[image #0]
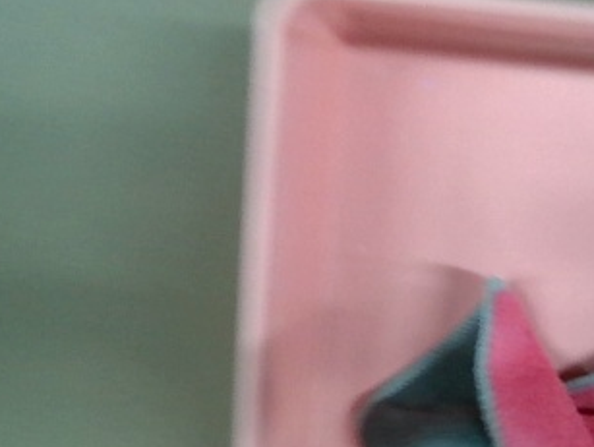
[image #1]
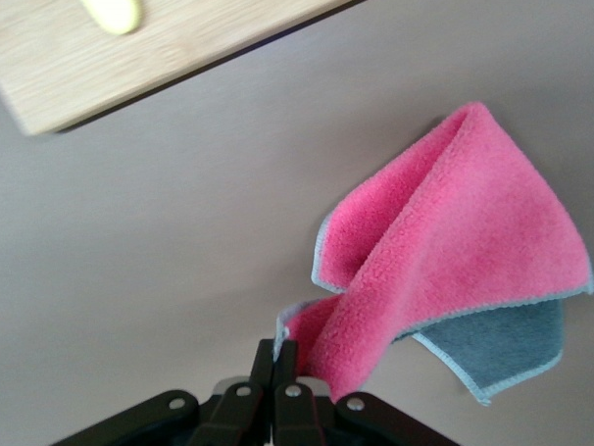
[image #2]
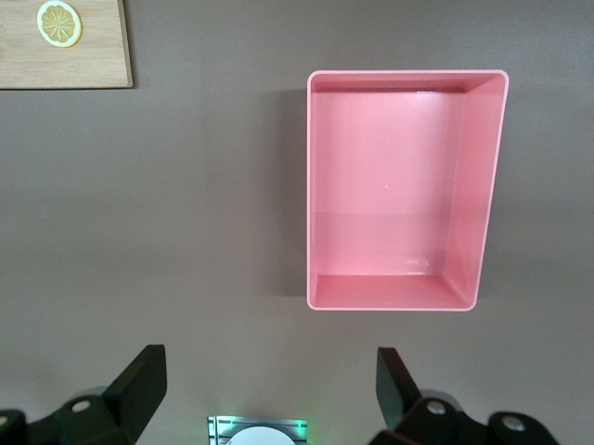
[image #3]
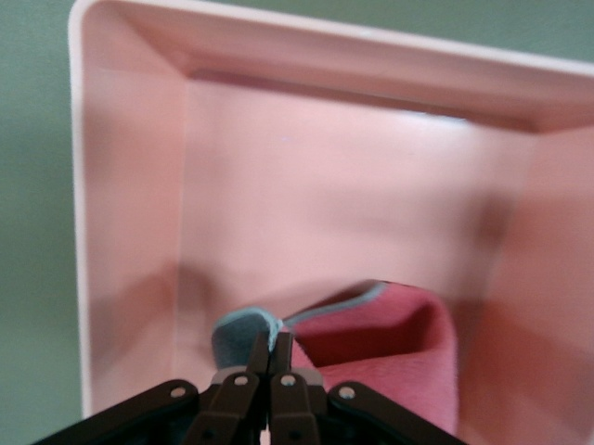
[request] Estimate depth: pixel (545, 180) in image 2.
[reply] roughly 55.0cm
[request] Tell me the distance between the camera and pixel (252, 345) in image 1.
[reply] roughly 26.5cm
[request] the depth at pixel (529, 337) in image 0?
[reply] roughly 30.4cm
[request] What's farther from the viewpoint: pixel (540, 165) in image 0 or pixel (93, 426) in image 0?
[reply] pixel (93, 426) in image 0
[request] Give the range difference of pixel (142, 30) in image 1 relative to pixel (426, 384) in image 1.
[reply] roughly -6.1cm
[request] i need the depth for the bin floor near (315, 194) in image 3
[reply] roughly 23.4cm
